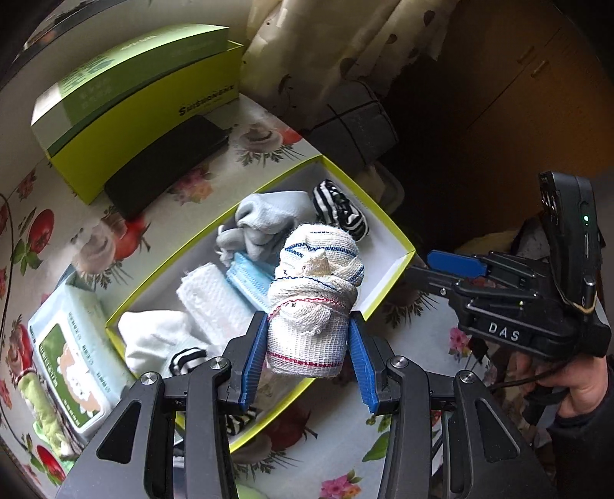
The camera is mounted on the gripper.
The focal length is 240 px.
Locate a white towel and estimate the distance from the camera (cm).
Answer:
column 213, row 298, 18.2 cm
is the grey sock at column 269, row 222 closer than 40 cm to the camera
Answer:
yes
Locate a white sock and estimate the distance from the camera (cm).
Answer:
column 154, row 340, 14.4 cm
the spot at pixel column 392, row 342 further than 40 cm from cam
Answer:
no
